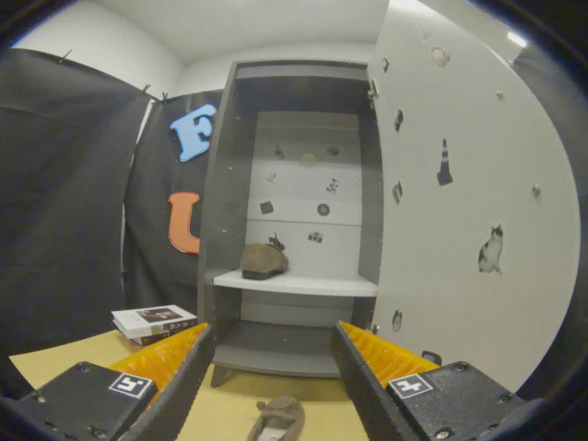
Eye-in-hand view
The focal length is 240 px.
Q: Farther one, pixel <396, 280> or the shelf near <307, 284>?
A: shelf near <307, 284>
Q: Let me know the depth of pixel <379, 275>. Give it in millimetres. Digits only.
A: 435
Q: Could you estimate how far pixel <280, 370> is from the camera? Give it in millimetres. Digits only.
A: 402
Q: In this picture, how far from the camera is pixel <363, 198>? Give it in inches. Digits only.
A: 26.7
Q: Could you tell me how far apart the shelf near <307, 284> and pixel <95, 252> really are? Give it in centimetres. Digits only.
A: 99.4
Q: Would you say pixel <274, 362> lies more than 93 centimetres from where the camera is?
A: no
